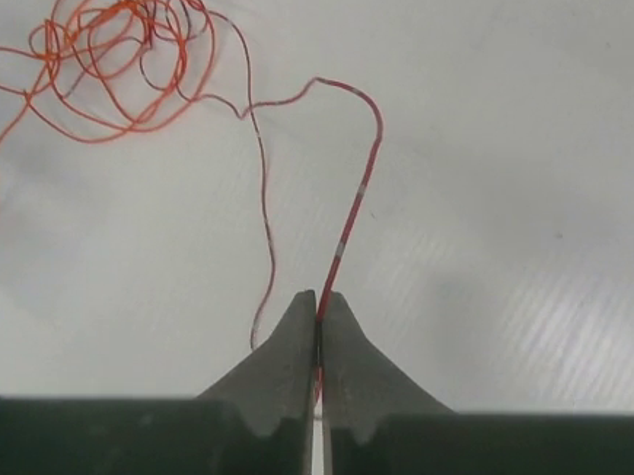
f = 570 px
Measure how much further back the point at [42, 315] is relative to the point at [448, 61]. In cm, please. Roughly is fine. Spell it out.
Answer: Six centimetres
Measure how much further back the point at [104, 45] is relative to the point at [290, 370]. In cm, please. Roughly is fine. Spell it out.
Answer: Twenty-nine centimetres
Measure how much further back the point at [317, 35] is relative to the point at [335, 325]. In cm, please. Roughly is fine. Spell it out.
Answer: Twenty-two centimetres
